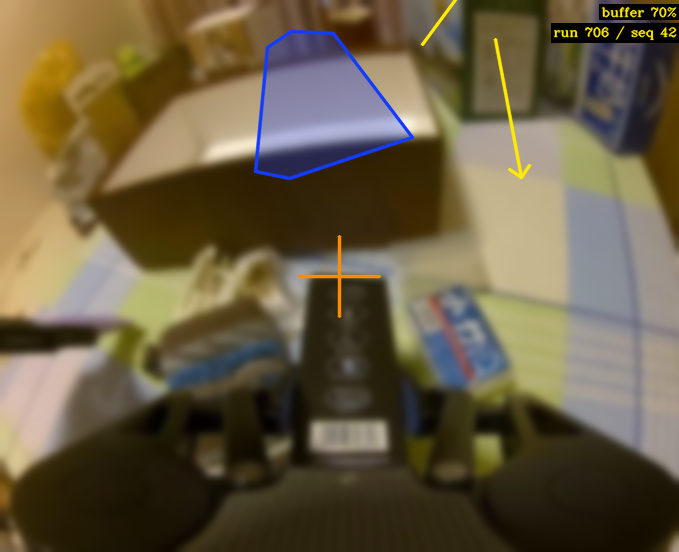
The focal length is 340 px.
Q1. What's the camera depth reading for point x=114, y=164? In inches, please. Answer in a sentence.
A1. I'd say 13 inches.

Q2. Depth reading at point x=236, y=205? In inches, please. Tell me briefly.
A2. Looks like 11 inches.

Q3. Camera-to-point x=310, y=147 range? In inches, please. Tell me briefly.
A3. Somewhere near 9 inches.

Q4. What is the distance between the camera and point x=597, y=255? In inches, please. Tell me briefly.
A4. About 11 inches from the camera.

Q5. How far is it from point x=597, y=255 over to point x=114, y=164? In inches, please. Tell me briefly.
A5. About 21 inches.

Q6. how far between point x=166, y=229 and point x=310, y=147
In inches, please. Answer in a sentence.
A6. The distance is about 7 inches.

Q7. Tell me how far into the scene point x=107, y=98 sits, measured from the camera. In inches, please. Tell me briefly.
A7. Approximately 35 inches.

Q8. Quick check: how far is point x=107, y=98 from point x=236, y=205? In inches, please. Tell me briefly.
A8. Approximately 43 inches.

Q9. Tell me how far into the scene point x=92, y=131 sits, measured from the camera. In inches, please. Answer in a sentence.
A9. It's 36 inches away.

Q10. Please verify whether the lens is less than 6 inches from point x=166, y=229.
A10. Nope.

